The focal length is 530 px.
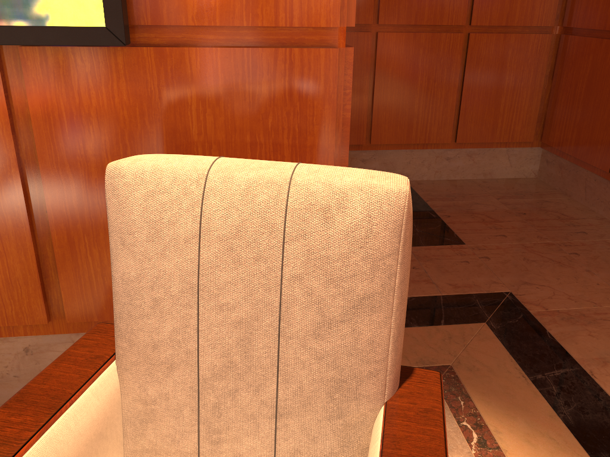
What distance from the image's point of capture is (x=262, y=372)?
92 cm

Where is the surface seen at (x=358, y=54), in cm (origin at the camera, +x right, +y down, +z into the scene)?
(35, -101, 347)

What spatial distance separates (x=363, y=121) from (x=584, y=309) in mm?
1889

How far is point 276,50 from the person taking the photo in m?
1.29

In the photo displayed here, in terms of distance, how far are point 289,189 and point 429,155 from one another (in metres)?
3.15

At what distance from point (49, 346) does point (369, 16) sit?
107 inches

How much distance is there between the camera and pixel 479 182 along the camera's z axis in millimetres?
3891

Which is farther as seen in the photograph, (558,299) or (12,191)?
(558,299)

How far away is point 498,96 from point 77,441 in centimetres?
350

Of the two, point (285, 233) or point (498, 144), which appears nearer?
point (285, 233)

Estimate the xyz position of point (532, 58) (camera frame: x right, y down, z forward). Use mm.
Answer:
(1568, -1025, 3632)

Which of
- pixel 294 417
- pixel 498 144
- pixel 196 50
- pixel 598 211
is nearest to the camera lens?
pixel 294 417

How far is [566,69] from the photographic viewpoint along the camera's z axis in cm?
355

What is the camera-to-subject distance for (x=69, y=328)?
1.52 m

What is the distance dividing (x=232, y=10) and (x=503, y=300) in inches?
69.6

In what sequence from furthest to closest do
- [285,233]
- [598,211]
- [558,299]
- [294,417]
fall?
[598,211], [558,299], [294,417], [285,233]

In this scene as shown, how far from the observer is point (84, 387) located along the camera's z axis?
941 mm

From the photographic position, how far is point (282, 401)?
924 millimetres

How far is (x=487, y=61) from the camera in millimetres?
3601

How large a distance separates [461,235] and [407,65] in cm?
126

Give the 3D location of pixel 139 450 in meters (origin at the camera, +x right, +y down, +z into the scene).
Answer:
(-0.32, 0.47, 1.03)

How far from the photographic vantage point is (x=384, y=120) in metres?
3.66

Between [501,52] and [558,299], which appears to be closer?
[558,299]
